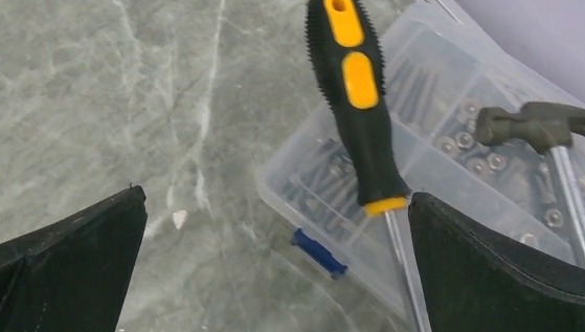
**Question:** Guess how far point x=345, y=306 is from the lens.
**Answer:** The camera is 22.1 centimeters from point x=345, y=306.

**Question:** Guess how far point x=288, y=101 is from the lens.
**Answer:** The camera is 25.8 centimeters from point x=288, y=101.

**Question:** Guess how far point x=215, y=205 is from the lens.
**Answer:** The camera is 23.4 centimeters from point x=215, y=205.

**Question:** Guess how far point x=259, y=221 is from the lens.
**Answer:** The camera is 23.3 centimeters from point x=259, y=221.

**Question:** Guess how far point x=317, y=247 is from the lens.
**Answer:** The camera is 19.0 centimeters from point x=317, y=247.

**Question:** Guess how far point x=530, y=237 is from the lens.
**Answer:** The camera is 20.1 centimeters from point x=530, y=237.

